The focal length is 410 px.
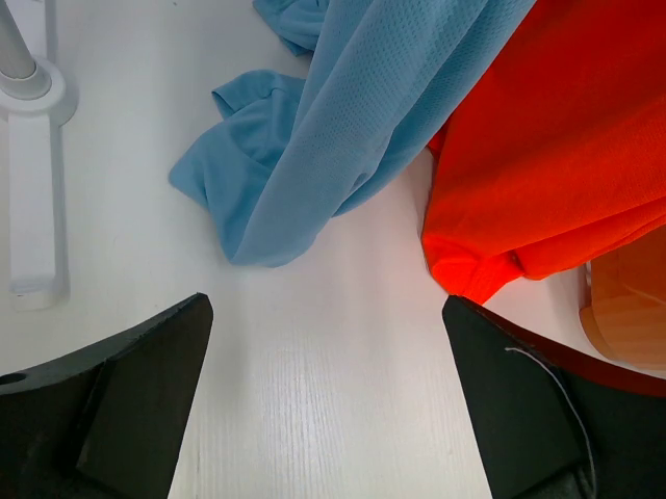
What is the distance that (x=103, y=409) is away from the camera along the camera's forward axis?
0.261 feet

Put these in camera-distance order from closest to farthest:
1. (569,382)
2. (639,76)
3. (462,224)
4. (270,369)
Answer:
(569,382), (639,76), (270,369), (462,224)

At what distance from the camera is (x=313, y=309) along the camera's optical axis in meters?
0.374

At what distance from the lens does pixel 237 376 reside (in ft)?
1.115

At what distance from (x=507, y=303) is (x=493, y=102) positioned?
0.211m

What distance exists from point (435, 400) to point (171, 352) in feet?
1.082

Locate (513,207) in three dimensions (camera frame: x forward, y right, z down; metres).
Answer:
(0.332, 0.147, -0.038)

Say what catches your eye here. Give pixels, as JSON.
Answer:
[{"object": "blue hem", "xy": [250, 197]}]

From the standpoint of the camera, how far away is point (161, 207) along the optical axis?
1.177 feet

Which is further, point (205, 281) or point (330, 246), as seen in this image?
point (330, 246)

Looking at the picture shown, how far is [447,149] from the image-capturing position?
420 mm

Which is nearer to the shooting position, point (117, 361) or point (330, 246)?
point (117, 361)

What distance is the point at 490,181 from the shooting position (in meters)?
0.348

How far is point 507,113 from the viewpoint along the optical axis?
34.6 cm

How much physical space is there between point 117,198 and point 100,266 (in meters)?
0.062

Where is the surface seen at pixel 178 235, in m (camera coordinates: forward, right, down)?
(0.356, -0.137, -0.016)

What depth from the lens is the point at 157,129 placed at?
37.6cm

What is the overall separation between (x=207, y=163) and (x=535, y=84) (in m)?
0.282
